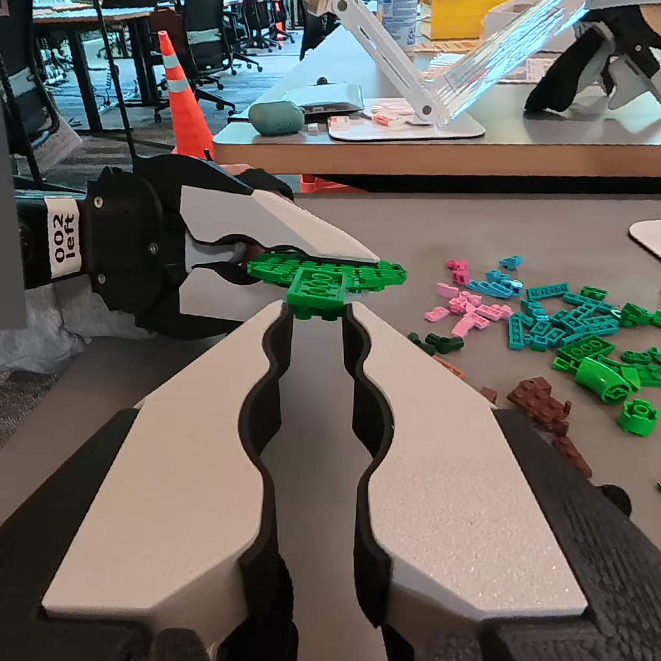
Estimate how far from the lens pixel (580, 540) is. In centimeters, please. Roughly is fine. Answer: 7 cm
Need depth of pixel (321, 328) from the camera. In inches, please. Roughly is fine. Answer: 14 in
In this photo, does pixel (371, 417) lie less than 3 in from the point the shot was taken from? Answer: nope
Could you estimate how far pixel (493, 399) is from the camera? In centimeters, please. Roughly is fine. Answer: 29 cm
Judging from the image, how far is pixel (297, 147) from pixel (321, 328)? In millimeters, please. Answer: 283 mm
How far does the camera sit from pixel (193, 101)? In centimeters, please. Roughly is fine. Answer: 312 cm
